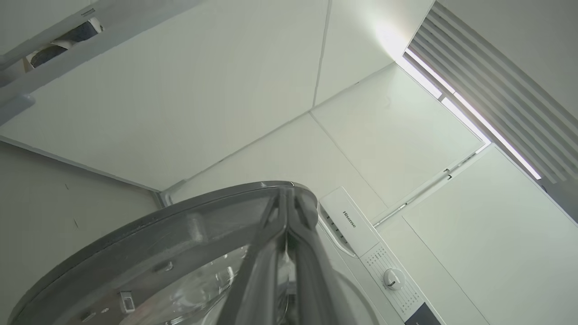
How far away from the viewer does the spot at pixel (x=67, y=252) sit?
approx. 638 millimetres

